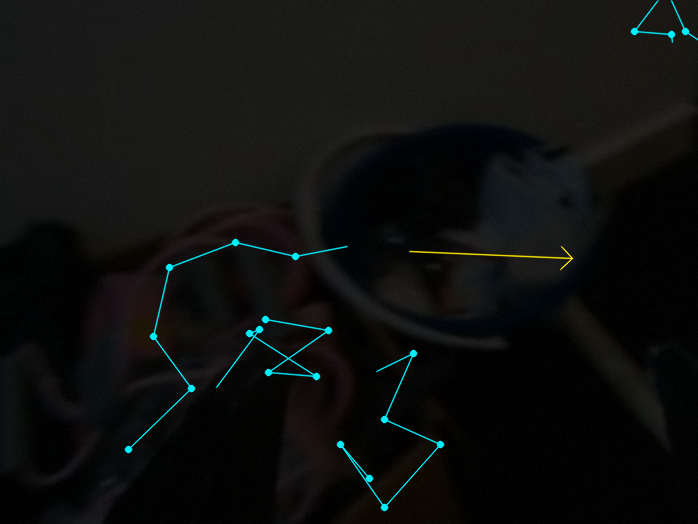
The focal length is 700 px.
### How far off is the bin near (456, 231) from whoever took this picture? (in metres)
0.786 meters.

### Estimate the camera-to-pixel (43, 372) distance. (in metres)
0.640 meters.

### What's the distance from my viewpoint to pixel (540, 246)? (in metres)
0.707 meters.

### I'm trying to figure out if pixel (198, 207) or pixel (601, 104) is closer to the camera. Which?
Pixel (198, 207).

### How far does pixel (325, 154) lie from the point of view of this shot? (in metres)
0.774 meters.

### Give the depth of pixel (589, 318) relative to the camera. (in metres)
0.916 meters.

